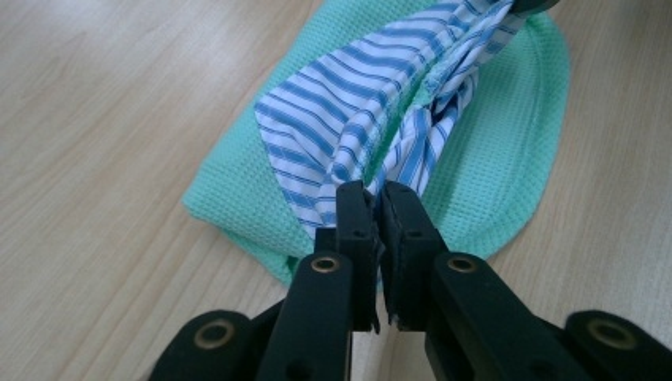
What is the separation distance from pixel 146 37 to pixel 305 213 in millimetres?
195

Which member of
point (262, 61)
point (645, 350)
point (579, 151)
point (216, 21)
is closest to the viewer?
point (645, 350)

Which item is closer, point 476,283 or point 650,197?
point 476,283

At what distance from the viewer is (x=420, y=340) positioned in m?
0.131

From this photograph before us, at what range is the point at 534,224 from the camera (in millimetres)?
142

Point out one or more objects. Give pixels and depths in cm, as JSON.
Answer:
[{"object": "striped cloth", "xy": [357, 119], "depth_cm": 13.2}, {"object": "green cloth", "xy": [492, 159], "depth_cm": 15.6}]

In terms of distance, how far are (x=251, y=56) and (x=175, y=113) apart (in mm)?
56

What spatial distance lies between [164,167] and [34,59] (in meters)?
0.152

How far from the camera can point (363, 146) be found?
127 mm

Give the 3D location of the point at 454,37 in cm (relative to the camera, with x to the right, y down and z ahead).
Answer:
(5.0, -6.5, 14.6)

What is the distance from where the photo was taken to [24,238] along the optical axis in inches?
6.99

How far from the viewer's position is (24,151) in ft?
0.666

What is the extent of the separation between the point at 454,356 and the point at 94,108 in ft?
0.779

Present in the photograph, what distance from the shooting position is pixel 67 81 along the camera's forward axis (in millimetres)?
223

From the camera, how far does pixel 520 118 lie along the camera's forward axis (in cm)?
16.3

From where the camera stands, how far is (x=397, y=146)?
0.379 ft

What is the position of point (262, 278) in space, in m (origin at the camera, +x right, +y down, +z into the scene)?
(-0.032, 0.038, 0.151)

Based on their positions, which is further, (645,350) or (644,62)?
(644,62)
